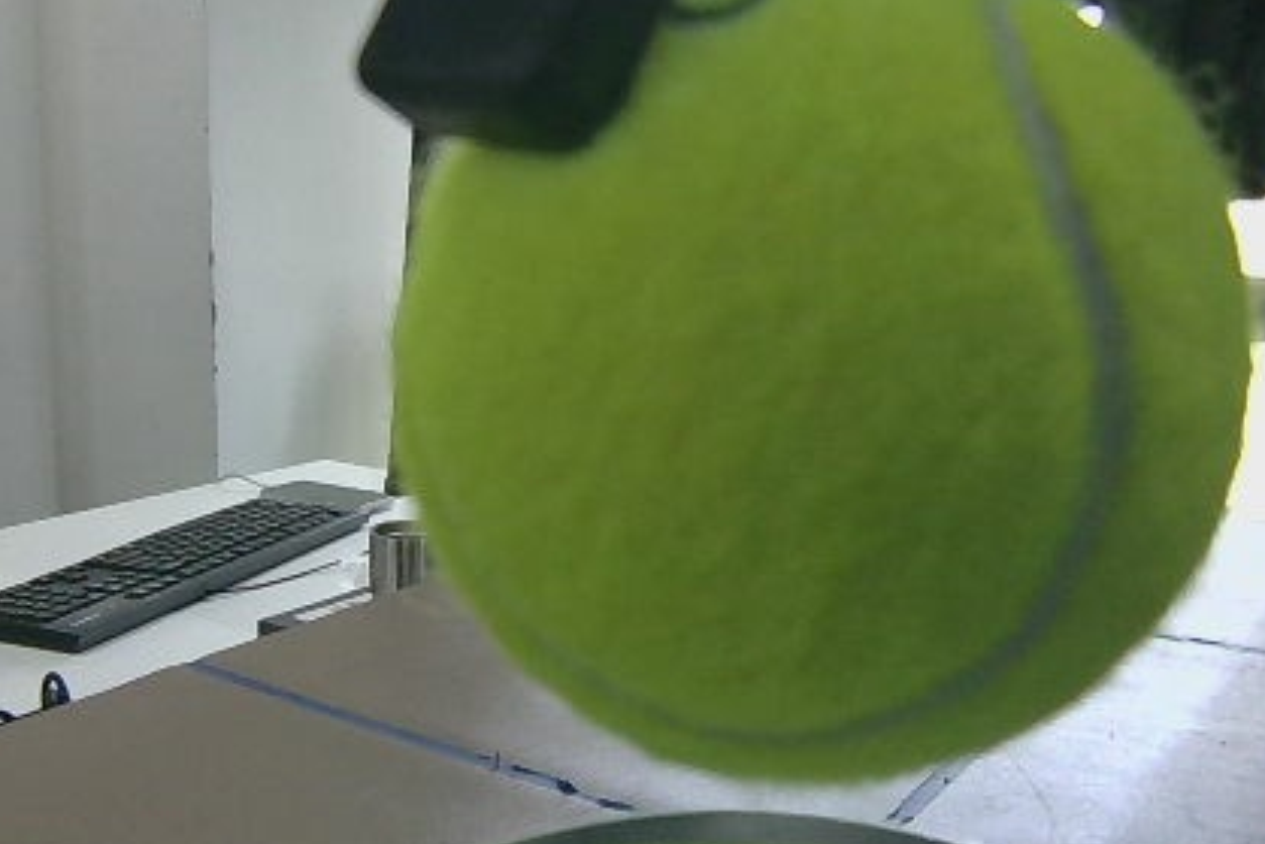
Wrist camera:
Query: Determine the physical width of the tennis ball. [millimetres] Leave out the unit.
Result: 98
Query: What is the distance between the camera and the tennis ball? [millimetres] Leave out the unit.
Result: 144
